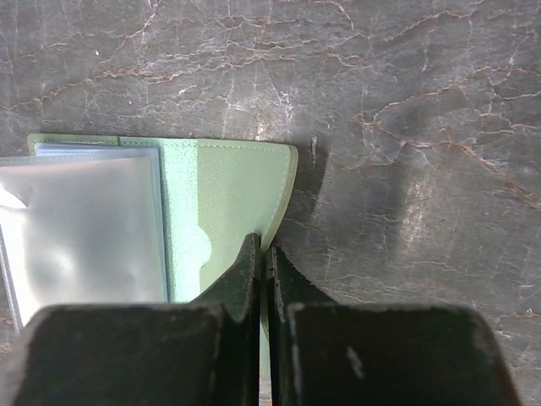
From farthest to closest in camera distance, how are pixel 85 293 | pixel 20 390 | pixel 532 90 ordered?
pixel 85 293 → pixel 532 90 → pixel 20 390

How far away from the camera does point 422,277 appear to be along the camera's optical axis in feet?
0.450

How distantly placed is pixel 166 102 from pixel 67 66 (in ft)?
0.197

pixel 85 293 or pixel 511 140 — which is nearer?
pixel 511 140

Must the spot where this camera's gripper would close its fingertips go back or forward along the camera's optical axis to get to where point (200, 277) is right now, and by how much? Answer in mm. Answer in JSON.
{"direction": "forward", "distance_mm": 19}

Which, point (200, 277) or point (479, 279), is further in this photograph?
point (200, 277)

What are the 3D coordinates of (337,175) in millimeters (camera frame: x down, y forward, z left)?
(-12, 139, -29)

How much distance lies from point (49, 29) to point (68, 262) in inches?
4.64

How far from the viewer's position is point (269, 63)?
0.451ft

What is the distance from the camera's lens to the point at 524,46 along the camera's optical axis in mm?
112

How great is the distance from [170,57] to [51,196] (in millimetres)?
86

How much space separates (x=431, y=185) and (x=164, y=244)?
0.418ft

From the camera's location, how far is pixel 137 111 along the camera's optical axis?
6.31 inches

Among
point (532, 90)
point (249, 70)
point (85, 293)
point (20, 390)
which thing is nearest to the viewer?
point (20, 390)

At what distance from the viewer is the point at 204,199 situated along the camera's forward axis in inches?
6.21

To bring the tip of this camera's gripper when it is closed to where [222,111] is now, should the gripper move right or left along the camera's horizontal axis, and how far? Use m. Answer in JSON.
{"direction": "left", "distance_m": 0.019}

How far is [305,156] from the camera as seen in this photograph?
0.141 m

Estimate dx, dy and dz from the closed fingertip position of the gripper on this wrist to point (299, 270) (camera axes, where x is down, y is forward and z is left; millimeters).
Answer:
(13, 3, -16)

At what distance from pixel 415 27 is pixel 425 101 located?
0.027m

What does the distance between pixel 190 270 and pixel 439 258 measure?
11.6 centimetres

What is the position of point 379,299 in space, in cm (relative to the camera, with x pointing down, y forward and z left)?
(4.1, 14.4, -4.8)

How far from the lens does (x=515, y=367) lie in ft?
0.438

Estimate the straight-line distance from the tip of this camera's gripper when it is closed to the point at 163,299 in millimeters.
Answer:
68

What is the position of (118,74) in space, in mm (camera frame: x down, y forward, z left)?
(-63, 159, 73)

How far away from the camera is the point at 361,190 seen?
137mm

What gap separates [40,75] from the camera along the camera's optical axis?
173 millimetres
